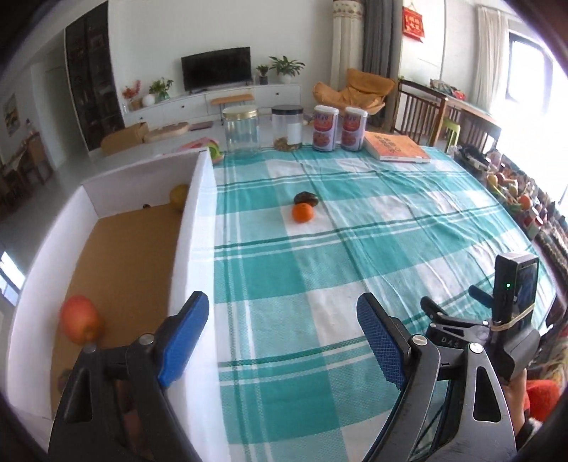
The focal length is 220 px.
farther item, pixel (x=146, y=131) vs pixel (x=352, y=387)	pixel (x=146, y=131)
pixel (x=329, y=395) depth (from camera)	7.2 inches
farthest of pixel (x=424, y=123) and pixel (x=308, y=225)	pixel (x=424, y=123)
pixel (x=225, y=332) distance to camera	9.3 inches
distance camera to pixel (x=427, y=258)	12.0 inches
